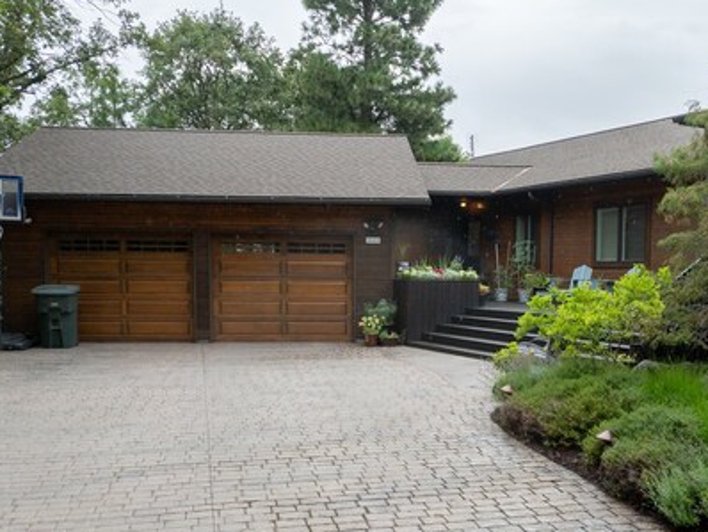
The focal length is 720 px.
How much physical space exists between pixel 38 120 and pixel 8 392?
21.4m

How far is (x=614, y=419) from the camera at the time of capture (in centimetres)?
551

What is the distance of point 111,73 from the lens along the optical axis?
57.4 ft

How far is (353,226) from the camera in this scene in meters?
15.1

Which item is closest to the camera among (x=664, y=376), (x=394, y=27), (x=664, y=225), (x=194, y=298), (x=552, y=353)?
(x=664, y=376)

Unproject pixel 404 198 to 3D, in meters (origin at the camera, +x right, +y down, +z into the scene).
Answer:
(1.04, -1.34, 14.60)

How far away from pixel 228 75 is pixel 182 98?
2026 millimetres

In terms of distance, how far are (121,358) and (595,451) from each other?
9.29 m

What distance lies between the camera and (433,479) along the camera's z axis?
17.0 feet

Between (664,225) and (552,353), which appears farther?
(664,225)

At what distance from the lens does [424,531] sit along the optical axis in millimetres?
4130

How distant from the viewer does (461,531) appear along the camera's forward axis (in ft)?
13.5

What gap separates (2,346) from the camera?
13719 mm

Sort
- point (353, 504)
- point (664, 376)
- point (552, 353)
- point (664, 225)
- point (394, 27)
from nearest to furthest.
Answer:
1. point (353, 504)
2. point (664, 376)
3. point (552, 353)
4. point (664, 225)
5. point (394, 27)

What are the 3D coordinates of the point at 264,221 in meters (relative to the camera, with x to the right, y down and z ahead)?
(-1.80, -0.88, 15.12)

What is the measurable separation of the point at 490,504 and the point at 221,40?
1069 inches

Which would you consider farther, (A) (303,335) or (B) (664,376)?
(A) (303,335)

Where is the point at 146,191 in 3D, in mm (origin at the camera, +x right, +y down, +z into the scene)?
(-3972, -1410, 14576)

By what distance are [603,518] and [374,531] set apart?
1.46 metres

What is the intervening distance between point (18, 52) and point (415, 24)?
1410 cm

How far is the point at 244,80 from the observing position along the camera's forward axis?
29.4 m

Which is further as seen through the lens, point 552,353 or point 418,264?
point 418,264

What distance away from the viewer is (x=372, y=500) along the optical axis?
15.5 feet
